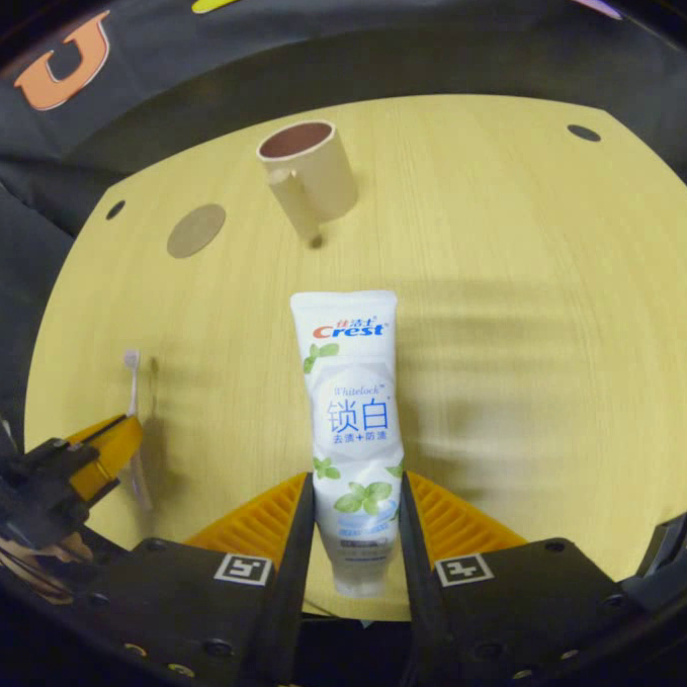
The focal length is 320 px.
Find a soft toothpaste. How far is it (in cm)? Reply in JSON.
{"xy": [351, 412], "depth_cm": 12.4}
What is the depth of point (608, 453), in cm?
17.8
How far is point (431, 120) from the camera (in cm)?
35.2
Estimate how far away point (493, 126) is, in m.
0.326
